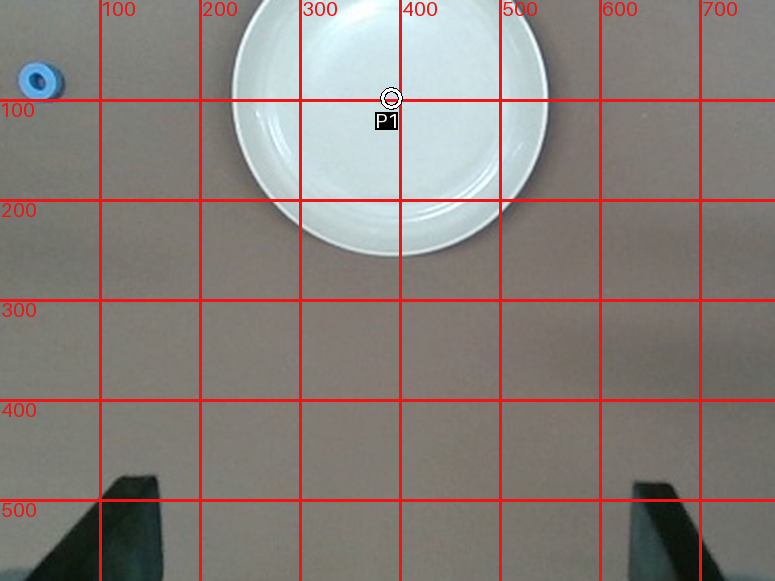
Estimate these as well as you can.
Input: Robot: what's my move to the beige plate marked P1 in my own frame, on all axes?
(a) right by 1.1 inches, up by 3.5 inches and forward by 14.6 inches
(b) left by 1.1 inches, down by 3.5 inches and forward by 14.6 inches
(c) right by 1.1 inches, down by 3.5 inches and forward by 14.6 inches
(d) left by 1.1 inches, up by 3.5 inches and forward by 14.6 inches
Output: (d)
